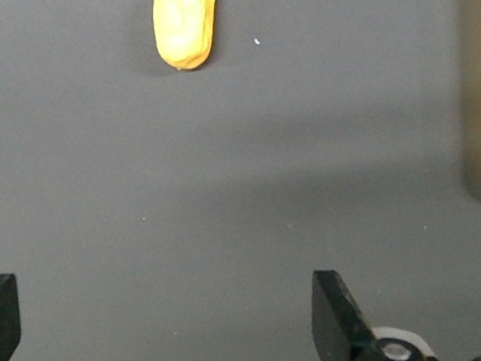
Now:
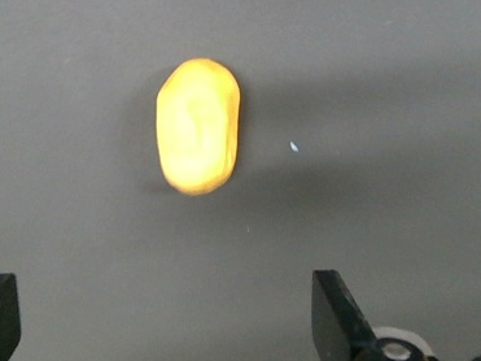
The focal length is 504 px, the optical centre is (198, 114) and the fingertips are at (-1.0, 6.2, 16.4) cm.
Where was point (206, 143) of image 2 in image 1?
[188, 27]
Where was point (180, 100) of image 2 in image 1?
out of view
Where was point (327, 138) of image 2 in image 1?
[281, 34]
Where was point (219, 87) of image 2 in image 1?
out of view
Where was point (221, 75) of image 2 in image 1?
out of view
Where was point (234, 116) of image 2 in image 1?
[209, 10]
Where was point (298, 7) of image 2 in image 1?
out of view
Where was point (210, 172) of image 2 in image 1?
[191, 48]
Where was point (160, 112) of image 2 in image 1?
[155, 5]
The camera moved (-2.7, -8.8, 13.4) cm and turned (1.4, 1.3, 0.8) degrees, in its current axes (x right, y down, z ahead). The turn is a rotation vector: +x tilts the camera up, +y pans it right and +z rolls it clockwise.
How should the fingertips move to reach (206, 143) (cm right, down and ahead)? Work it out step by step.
In image 1: (188, 27)
Lens distortion: small
Without the rotation = (188, 27) rotated by (-1.4, -1.3, -0.8) degrees = (175, 40)
Shift in y = 40 - 143 = -103 px
Pixels from centre = 40 - 114 = -74 px
Depth = (focal length * move down - pixels from centre * move ahead) / shift = (504 * (-8.8) - (-74) * 13.4) / (-103) = (-4435.2 - (-991.6)) / (-103) = -3443.6 / (-103) = 33.4 cm
Right of the camera = (x - centre x) * depth / focal length = (206 - 198) * 33.4 / 504 = 0.5 cm
Down from the camera = (y - centre y) * depth / focal length = (143 - 114) * 33.4 / 504 = 1.9 cm
From the fingertips = (right, down, depth) - fingertips = (0.5, 1.9, 33.4) - (-1.0, 6.2, 16.4) = (1.5, -4.3, 17.0) cm
Would closing now pinch that exact spot? no
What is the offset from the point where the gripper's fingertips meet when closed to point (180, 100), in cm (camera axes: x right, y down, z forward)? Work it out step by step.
In image 1: out of view, so can't triangulate
Depth ≈ 33.4 cm
Right of the camera = (x - centre x) * depth / focal length = (180 - 198) * 33.4 / 504 = -1.2 cm
Down from the camera = (y - centre y) * depth / focal length = (100 - 114) * 33.4 / 504 = -0.9 cm
From the fingertips = (right, down, depth) - fingertips = (-1.2, -0.9, 33.4) - (-1.0, 6.2, 16.4) = (-0.2, -7.1, 17.0) cm
Would closing now pinch that exact spot? no
